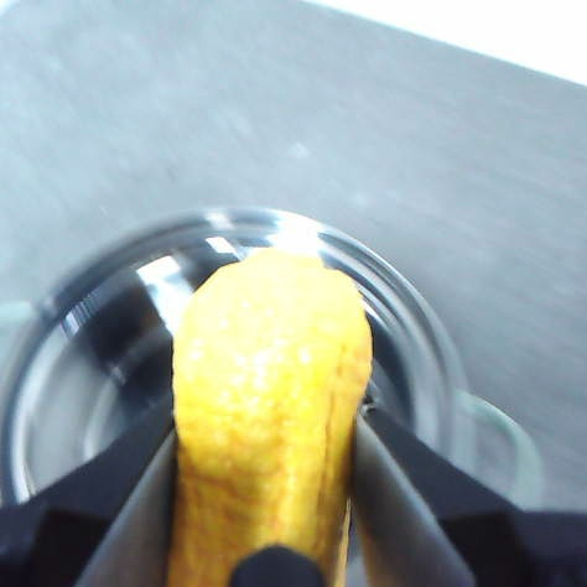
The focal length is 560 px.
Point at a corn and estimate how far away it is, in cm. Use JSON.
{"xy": [273, 356], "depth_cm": 9.9}
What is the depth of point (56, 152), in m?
0.548
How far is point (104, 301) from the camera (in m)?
0.322
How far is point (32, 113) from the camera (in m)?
0.578
